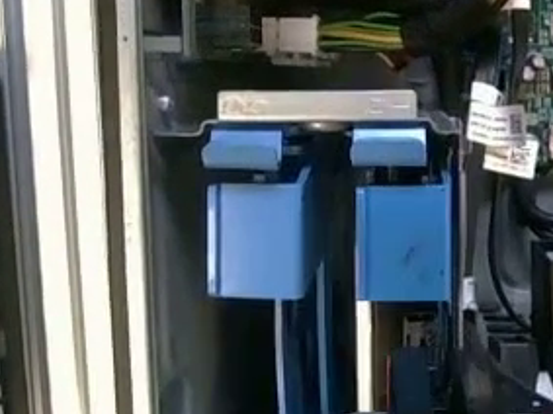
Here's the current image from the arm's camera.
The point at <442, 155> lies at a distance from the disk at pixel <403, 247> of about 1 inch.
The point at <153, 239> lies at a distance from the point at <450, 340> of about 3 inches.
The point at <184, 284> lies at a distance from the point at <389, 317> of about 2 inches.
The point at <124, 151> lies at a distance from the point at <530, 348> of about 6 inches.
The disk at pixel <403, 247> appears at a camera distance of 7 inches.
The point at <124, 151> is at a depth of 7 inches.
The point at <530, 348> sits 9 inches from the camera.
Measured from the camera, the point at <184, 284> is 8 inches away.
